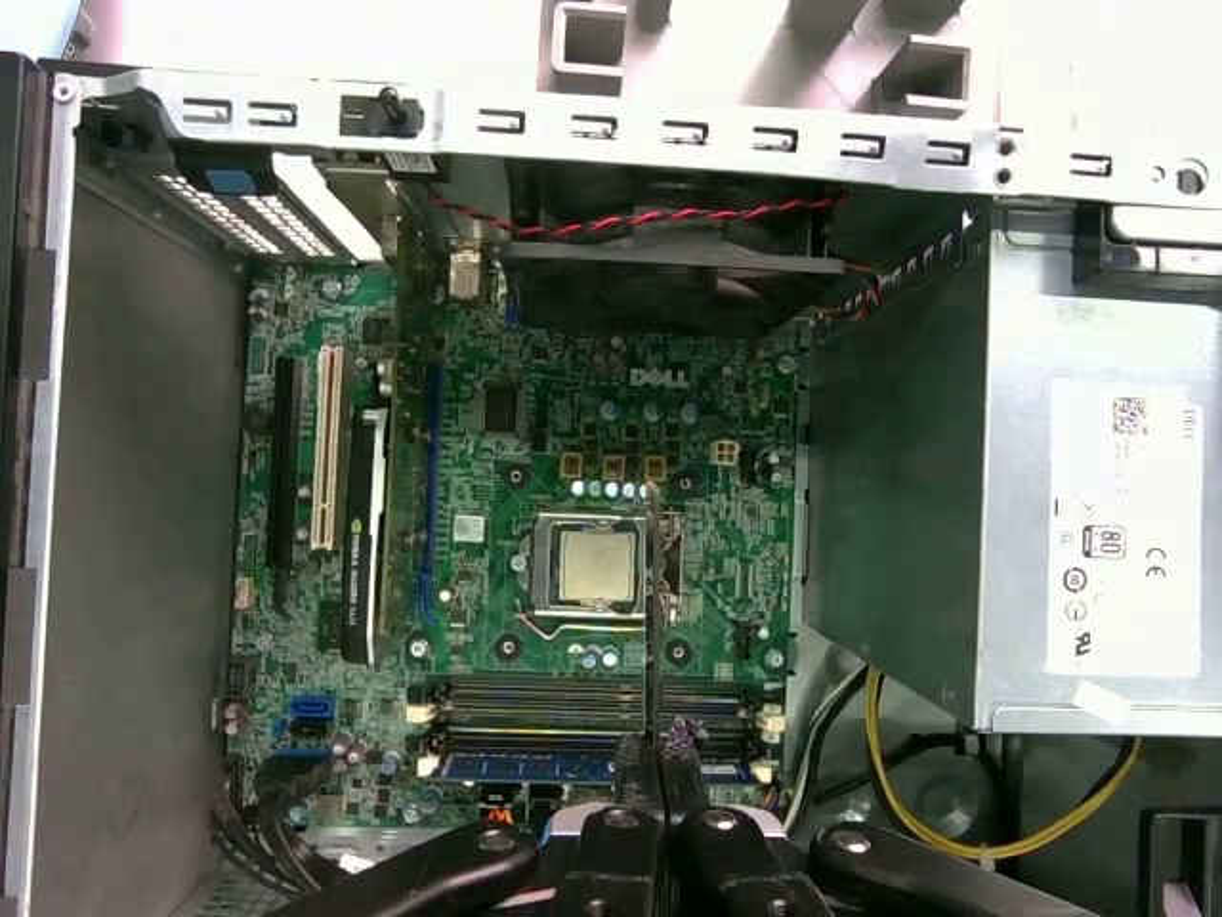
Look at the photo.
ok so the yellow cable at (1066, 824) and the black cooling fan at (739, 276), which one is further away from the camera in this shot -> the yellow cable
